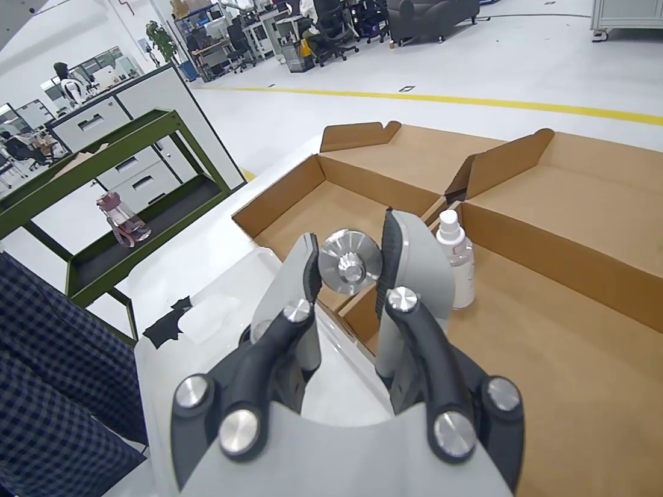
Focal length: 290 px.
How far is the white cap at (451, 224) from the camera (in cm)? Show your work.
Physical span ~ 3.2 cm
Edge pixels: (451, 209), (451, 243)
Span in the image = 243 - 209 = 34 px
Depth = focal length * physical span / span in the image = 290 * 3.2 / 34 = 27.3 cm
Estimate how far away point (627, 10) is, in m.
1.917
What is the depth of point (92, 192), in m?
3.382
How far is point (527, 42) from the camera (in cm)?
252.9
